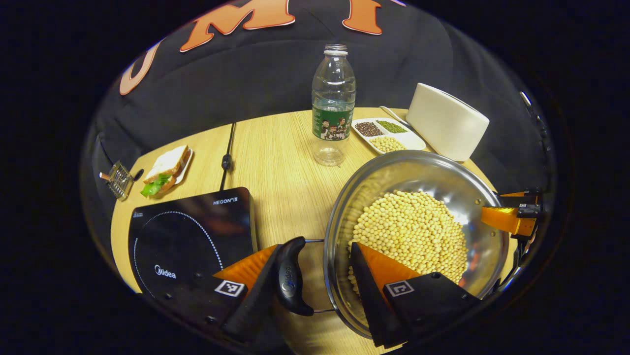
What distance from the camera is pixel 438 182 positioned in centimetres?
19.0

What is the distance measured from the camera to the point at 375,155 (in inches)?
11.14

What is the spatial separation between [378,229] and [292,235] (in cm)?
10.4

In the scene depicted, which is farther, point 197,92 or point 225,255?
point 197,92

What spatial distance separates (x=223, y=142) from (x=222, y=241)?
0.282 metres

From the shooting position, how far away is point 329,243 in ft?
0.370

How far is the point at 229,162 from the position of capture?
0.800 ft

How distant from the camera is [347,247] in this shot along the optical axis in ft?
0.494

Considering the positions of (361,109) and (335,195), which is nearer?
(335,195)

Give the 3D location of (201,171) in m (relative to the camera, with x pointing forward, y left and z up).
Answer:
(0.244, 0.214, 0.015)

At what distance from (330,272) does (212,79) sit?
0.506 meters

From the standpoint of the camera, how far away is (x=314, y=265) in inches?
6.00

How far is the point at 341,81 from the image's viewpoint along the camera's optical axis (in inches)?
5.63

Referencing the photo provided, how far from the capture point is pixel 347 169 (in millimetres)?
255

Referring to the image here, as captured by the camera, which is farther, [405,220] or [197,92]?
[197,92]

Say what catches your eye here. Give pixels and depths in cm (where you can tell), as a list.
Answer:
- clear plastic bottle (333, 103)
- black induction cooktop (192, 236): 12.5 cm
- black side handle (293, 276): 9.5 cm
- sandwich (167, 170)
- steel pot (443, 172): 18.0 cm
- small metal rack (118, 180)

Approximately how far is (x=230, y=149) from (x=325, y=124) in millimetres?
220

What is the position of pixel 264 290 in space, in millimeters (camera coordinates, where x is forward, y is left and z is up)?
(72, 31, -80)
